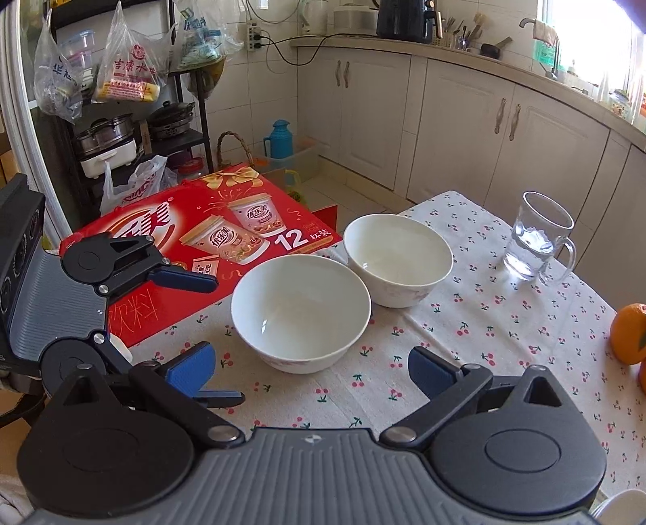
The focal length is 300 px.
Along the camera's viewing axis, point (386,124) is 123.0 centimetres out.
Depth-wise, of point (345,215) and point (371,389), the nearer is point (371,389).
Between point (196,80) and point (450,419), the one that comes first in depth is point (450,419).
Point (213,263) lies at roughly 37.7 centimetres from the camera.
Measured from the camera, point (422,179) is 122.6 centimetres away.
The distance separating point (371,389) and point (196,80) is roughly 123.7 centimetres.
